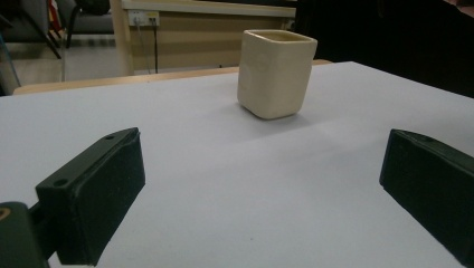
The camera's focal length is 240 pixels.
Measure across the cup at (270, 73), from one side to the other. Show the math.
Actual size ≈ 9.7 cm
Edge pixels: (239, 66), (307, 82)
Apparent size = √((307 - 239)² + (82 - 66)²) = 70 px
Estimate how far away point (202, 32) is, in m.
1.589
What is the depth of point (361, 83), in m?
0.532
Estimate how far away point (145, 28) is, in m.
1.428
